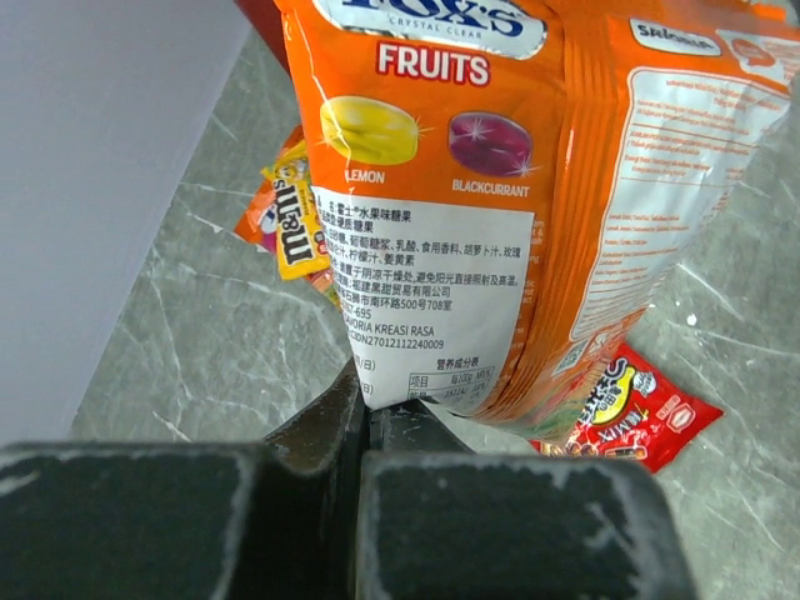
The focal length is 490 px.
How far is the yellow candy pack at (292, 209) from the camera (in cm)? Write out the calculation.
Real size ≈ 12.2 cm
Edges: (281, 154), (306, 274)
Size in the image = √((306 - 281)² + (274 - 154)²) = 123 px
Distance = focal length · real size / size in the image = 490 · 12.2 / 123 = 48.6 cm
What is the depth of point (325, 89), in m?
0.075
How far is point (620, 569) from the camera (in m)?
0.029
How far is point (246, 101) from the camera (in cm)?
58.4
